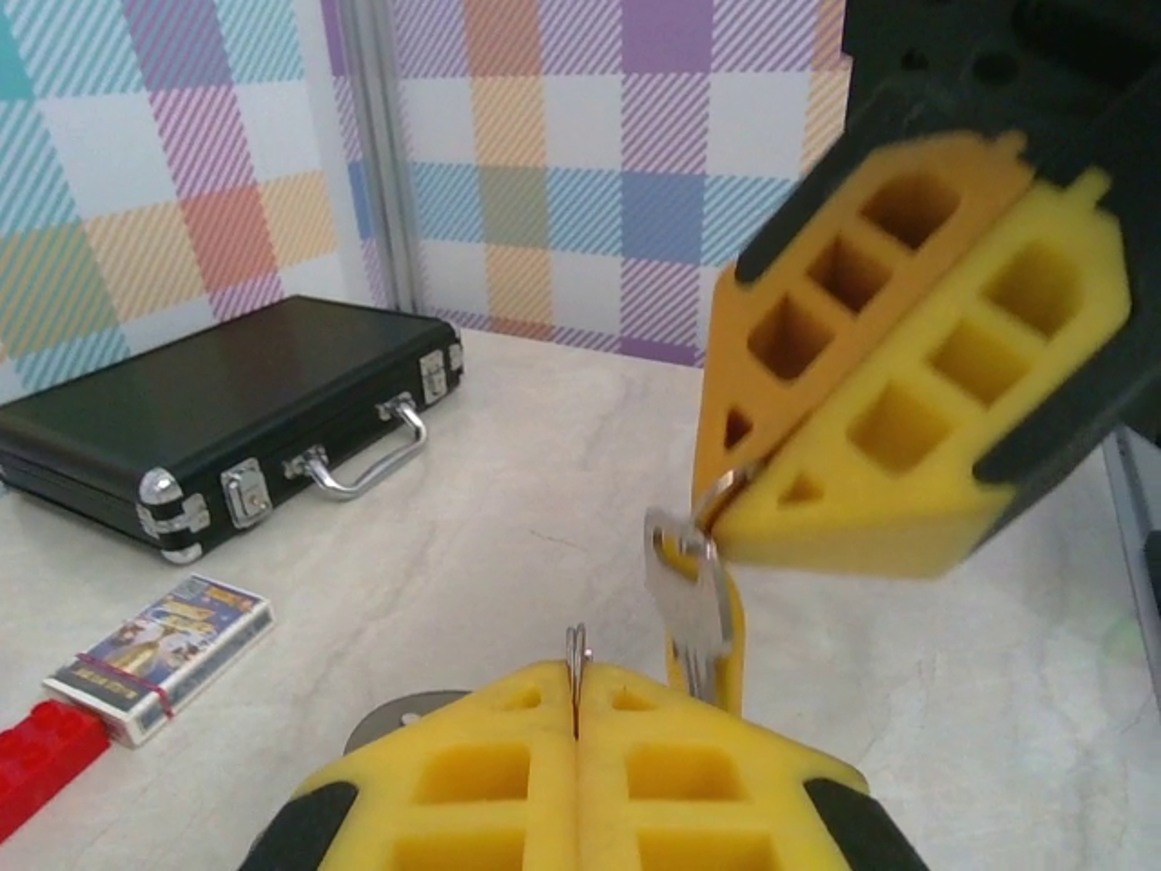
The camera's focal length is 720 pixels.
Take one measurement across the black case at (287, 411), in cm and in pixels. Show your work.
Real size ≈ 31.7 cm
Opposite edges: (47, 502), (460, 347)
Size in pixels = √((460 - 47)² + (502 - 347)²) = 441 px
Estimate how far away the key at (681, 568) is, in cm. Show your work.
Real size ≈ 2.7 cm
Opposite edges: (661, 508), (716, 672)
Size in pixels = √((716 - 661)² + (672 - 508)²) = 173 px
Depth = focal length × real size / size in pixels = 720 × 2.7 / 173 = 11.2 cm
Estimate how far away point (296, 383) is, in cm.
51.0
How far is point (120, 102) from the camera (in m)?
0.575
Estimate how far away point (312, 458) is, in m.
0.489
